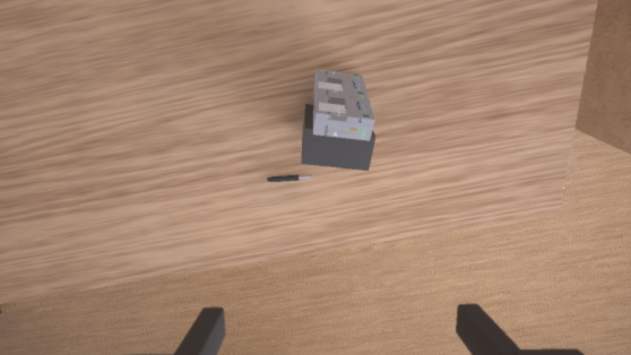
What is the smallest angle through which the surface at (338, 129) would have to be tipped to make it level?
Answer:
11°
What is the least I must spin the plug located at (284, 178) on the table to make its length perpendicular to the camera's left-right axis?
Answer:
89°
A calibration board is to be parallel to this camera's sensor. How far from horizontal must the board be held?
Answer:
25°
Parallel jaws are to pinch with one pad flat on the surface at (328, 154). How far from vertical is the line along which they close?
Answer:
0°
